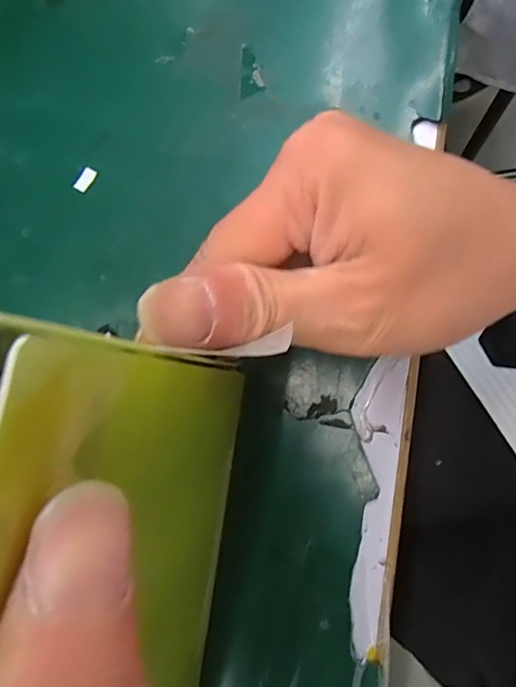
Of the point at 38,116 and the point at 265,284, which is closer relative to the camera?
the point at 265,284

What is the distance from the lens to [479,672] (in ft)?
1.115

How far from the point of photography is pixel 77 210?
232mm

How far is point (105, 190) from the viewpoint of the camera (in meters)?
0.232

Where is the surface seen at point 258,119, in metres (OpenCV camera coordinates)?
(0.001, -0.103, 0.222)

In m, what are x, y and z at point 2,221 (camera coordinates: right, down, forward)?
(-0.104, -0.055, 0.233)

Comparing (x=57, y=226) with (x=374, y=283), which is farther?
(x=57, y=226)

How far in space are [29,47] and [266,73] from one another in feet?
0.356

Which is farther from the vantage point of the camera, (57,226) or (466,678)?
(466,678)

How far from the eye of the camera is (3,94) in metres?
0.240

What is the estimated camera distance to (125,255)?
0.231 metres

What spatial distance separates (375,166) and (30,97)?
0.183m

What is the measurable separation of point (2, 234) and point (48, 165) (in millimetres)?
35

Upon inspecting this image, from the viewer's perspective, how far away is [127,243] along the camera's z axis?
0.231m

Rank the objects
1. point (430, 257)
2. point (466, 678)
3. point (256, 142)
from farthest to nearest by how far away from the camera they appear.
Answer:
point (466, 678), point (256, 142), point (430, 257)

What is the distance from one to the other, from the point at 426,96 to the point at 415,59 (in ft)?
0.067

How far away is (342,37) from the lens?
223 millimetres

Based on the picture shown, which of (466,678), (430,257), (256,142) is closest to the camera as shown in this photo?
(430,257)

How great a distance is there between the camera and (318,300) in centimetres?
13.7

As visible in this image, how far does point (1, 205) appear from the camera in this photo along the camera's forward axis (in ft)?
0.770

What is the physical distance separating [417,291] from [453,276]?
11mm

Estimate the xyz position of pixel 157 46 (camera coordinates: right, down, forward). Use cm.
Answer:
(-4.6, -14.1, 23.3)

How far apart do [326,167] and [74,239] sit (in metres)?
0.138
